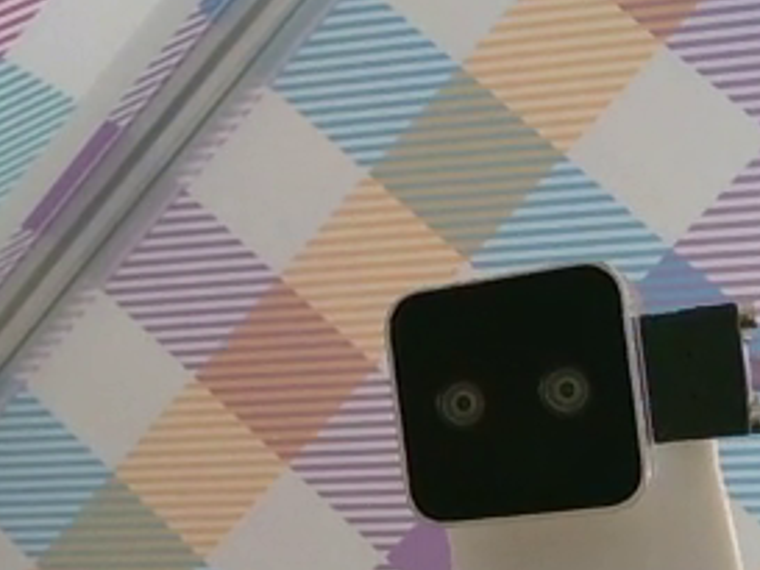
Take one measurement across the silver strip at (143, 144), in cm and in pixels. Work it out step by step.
Real span ≈ 4.2 cm
Opposite edges: (125, 129), (177, 172)
Span in pixels = √((177 - 125)² + (172 - 129)²) = 67 px
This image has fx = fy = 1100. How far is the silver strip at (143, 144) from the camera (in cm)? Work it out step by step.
Depth = focal length · real span / span in pixels = 1100 · 4.2 / 67 = 69.0 cm
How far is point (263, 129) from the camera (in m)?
0.717
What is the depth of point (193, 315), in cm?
73.3
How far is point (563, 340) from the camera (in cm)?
18.3
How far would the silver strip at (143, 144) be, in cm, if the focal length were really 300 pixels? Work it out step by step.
Depth = focal length · real span / span in pixels = 300 · 4.2 / 67 = 18.8 cm
